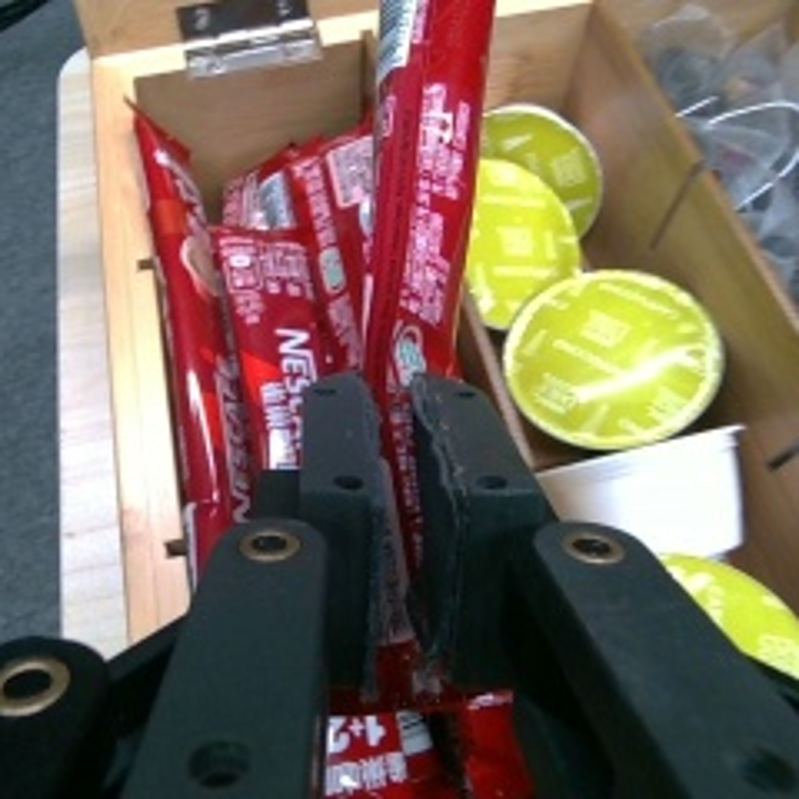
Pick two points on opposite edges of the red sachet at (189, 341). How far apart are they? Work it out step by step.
Physical span ≈ 1.3 cm
Edge pixels: (168, 344), (224, 337)
Span in pixels = √((224 - 168)² + (344 - 337)²) = 56 px
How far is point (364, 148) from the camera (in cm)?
19.5
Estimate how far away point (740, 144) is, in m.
0.20
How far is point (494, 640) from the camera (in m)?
0.08
